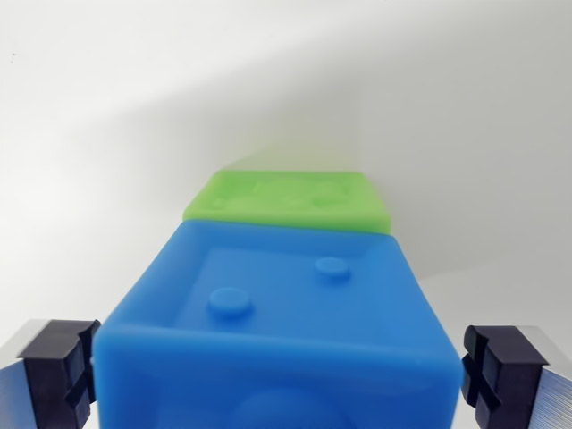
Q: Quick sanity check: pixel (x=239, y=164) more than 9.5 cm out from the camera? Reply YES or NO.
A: YES.
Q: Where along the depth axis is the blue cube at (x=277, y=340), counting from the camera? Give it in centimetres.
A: 7.0 cm.
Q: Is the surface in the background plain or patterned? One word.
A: Plain
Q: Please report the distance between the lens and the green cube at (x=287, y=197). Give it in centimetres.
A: 13.1 cm.
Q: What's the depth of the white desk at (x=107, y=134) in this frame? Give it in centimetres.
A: 16.1 cm.
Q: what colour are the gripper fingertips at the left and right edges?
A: The fingertips are a dark, nearly black colour.
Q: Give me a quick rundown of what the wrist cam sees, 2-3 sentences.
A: Two plastic-looking blocks sit one behind the other on a plain pale surface, a blue one in front and a green one partly hidden behind it. The gripper's dark fingertips show at the lower left and right edges, on either side of the front block. Soft shadows fall across the background.
